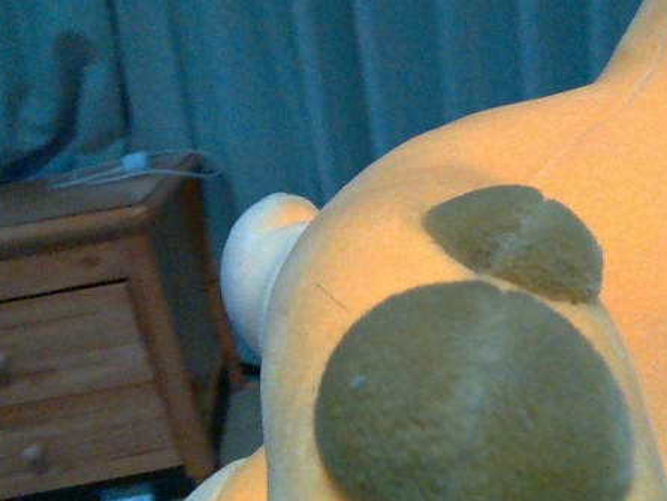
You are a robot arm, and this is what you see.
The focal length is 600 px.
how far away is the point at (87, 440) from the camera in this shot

From the viewpoint of this photo, the point at (87, 440) is 88.9 cm away.

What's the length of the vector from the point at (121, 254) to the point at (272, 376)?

The point at (121, 254) and the point at (272, 376) sit about 76.8 cm from each other.

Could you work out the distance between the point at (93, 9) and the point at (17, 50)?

The vector from the point at (93, 9) to the point at (17, 50) has a length of 15.0 cm.

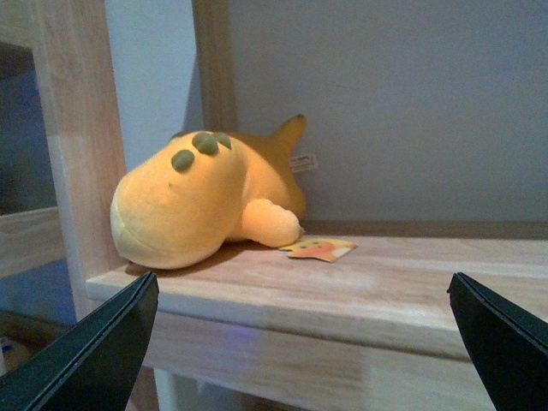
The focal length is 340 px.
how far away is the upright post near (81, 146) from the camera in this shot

From the viewpoint of this photo, the upright post near (81, 146) is 30.1 cm away.

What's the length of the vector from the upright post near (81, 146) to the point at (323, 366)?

The upright post near (81, 146) and the point at (323, 366) sit about 26.9 cm from each other.

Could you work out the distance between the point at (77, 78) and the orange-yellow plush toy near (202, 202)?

The vector from the point at (77, 78) to the orange-yellow plush toy near (202, 202) has a length of 15.9 cm.

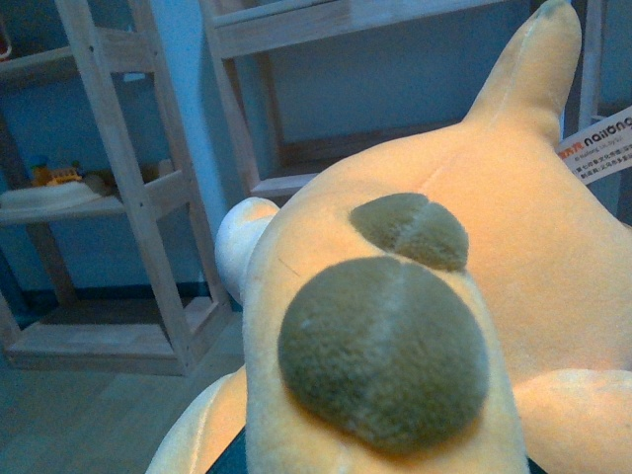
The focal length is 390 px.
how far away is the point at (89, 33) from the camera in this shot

From the viewpoint of this photo, the point at (89, 33) is 76.7 cm away.

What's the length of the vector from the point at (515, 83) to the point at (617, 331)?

The point at (515, 83) and the point at (617, 331) sit about 9.4 cm from each other.

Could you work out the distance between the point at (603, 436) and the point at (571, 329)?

The vector from the point at (603, 436) to the point at (571, 329) has a length of 2.7 cm.

